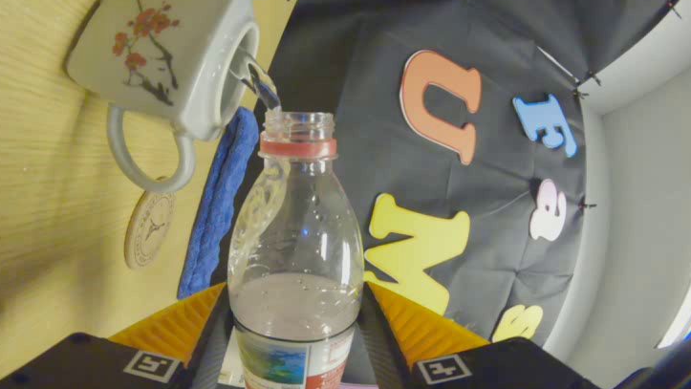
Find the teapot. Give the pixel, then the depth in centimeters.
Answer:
(165, 54), 6.8 centimeters

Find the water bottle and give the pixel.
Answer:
[296, 250]

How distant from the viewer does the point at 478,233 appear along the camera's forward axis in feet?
2.851

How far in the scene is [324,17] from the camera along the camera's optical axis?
76.1 centimetres

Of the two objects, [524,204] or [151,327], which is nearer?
[151,327]

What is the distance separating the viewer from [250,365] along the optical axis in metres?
0.125

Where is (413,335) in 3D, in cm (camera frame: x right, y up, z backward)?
(2.6, -5.9, -9.9)

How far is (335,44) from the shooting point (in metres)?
0.762

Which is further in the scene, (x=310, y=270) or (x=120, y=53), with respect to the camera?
(x=310, y=270)

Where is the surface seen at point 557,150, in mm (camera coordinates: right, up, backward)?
(953, 172, -1120)

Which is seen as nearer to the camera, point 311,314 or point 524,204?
point 311,314

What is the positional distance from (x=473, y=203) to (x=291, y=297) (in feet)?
2.838

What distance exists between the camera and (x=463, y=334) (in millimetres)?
96

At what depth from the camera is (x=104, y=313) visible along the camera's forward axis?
0.474 ft

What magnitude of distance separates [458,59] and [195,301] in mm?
1095

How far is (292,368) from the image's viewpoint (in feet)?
0.388

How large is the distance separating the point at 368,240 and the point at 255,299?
24.84 inches

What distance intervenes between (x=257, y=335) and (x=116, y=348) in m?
0.062

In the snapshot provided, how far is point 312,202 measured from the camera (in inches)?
4.44
